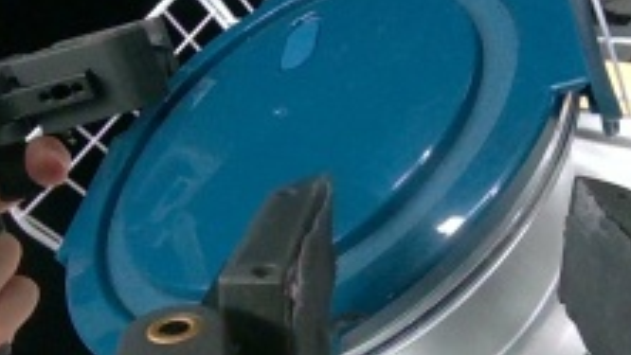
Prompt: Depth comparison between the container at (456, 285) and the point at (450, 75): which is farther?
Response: I'd go with the point at (450, 75).

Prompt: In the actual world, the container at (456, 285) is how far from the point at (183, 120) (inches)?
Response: roughly 4.7 inches

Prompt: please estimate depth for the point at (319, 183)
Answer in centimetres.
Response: Roughly 9.9 centimetres.

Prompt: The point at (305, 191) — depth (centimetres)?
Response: About 9.6 centimetres from the camera.

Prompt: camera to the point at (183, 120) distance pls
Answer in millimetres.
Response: Looks like 207 millimetres.

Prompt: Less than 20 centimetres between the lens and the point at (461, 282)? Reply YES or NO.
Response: YES

